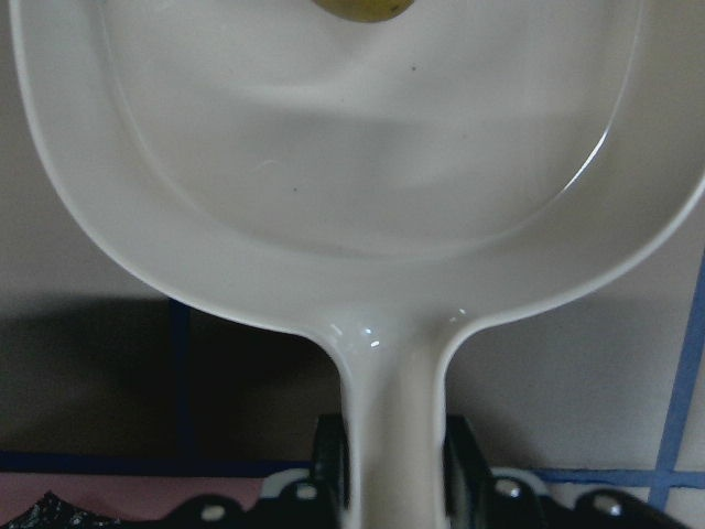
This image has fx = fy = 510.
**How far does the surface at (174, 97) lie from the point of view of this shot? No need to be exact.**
about 21cm

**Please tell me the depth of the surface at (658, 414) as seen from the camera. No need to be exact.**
about 25cm

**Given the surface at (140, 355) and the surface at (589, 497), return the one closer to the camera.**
the surface at (589, 497)

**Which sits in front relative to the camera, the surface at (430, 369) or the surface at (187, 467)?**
the surface at (430, 369)

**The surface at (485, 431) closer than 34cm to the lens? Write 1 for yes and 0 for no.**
1

